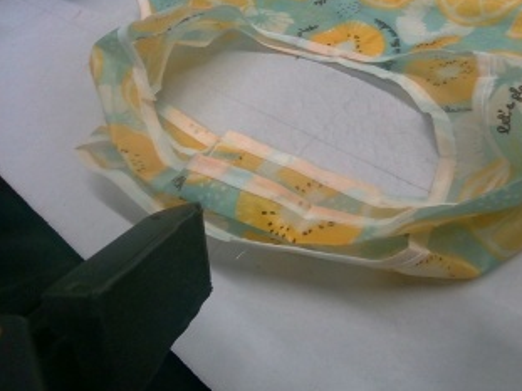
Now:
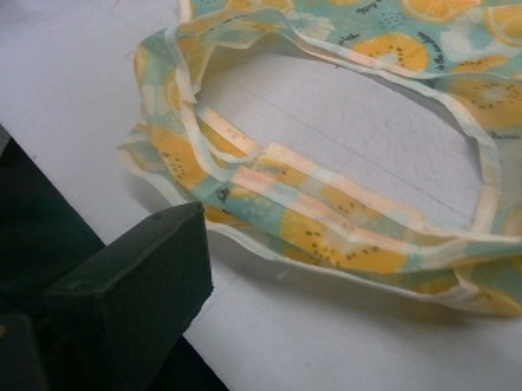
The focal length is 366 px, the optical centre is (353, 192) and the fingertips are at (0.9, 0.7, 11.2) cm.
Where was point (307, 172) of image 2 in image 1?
[264, 155]
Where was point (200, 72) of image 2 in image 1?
[160, 71]
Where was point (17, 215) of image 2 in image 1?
out of view
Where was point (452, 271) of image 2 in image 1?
[406, 238]
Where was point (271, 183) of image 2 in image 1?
[226, 168]
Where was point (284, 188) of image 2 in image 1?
[239, 172]
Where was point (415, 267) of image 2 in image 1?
[368, 236]
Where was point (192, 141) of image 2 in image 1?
[153, 138]
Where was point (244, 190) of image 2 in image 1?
[199, 176]
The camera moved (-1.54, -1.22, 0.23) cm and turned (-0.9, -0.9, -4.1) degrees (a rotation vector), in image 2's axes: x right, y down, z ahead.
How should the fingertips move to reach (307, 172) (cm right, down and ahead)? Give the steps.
In image 1: (264, 155)
Lens distortion: small
Corrected for the turn = (264, 155) rotated by (0.9, 0.9, 4.1) degrees = (273, 143)
Disparity in x = 273 - 307 = -34 px
Pixels from centre = 273 - 353 = -80 px
Depth = (focal length * move right - pixels from centre * move ahead) / disparity = (366 * (-1.54) - (-80) * 0.23) / (-34) = (-563.64 - (-18.4)) / (-34) = -545.24 / (-34) = 16.0 cm
Right of the camera = (x - centre x) * depth / focal length = (307 - 353) * 16.0 / 366 = -2.0 cm
Down from the camera = (y - centre y) * depth / focal length = (172 - 192) * 16.0 / 366 = -0.9 cm
Offset = (right, down, depth) - fingertips = (-2.0, -0.9, 16.0) - (0.9, 0.7, 11.2) = (-2.9, -1.6, 4.8) cm
Between the fingers? no
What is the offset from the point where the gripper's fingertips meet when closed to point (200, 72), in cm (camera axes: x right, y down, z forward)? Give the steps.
In image 1: (160, 71)
Lens distortion: small
Corrected for the turn = (160, 71) rotated by (0.9, 0.9, 4.1) degrees = (176, 52)
Disparity in x = 176 - 200 = -24 px
Pixels from centre = 176 - 353 = -177 px
Depth = (focal length * move right - pixels from centre * move ahead) / disparity = (366 * (-1.54) - (-177) * 0.23) / (-24) = (-563.64 - (-40.71)) / (-24) = -522.93 / (-24) = 21.8 cm
Right of the camera = (x - centre x) * depth / focal length = (200 - 353) * 21.8 / 366 = -9.1 cm
Down from the camera = (y - centre y) * depth / focal length = (72 - 192) * 21.8 / 366 = -7.1 cm
Offset = (right, down, depth) - fingertips = (-9.1, -7.1, 21.8) - (0.9, 0.7, 11.2) = (-10.0, -7.8, 10.6) cm
Between the fingers? no
